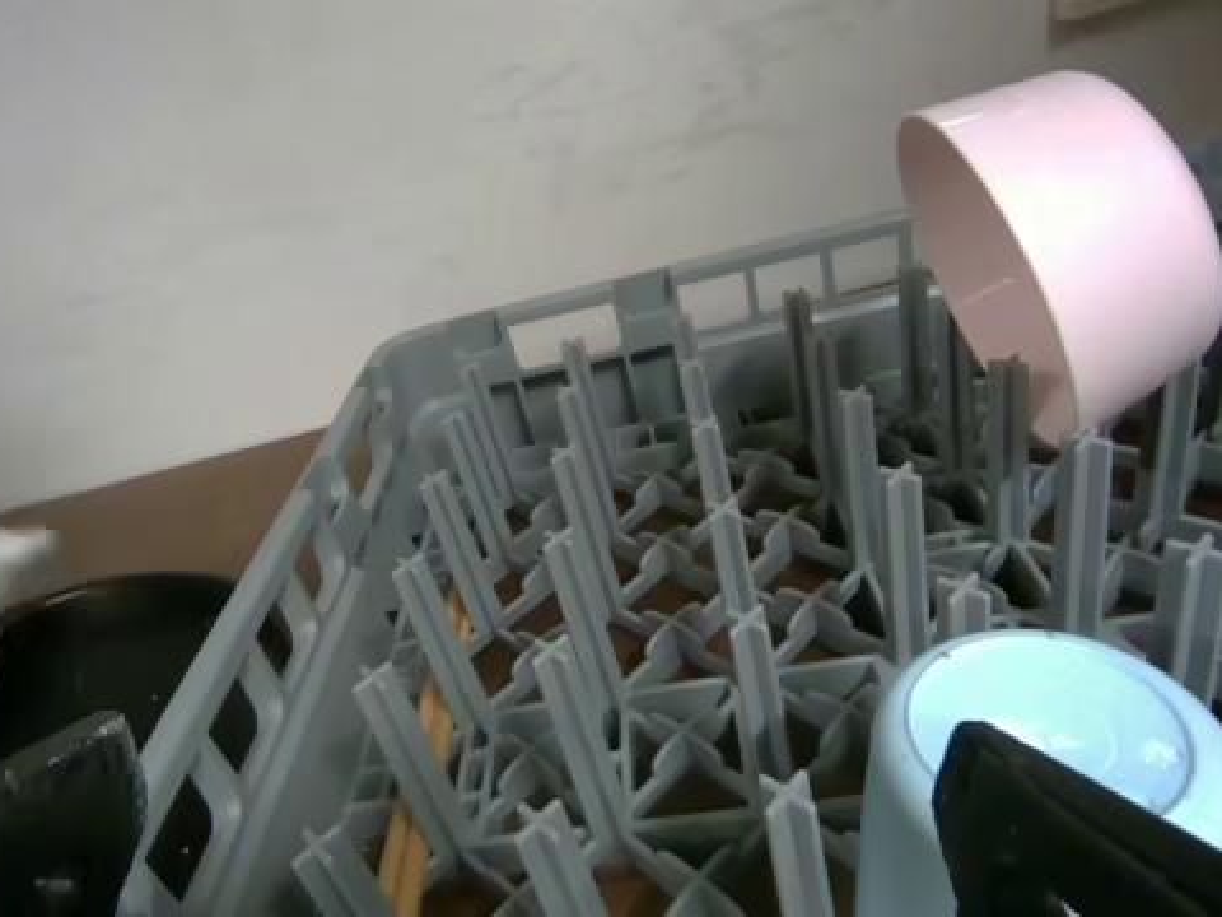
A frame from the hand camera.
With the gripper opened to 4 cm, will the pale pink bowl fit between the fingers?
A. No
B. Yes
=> A
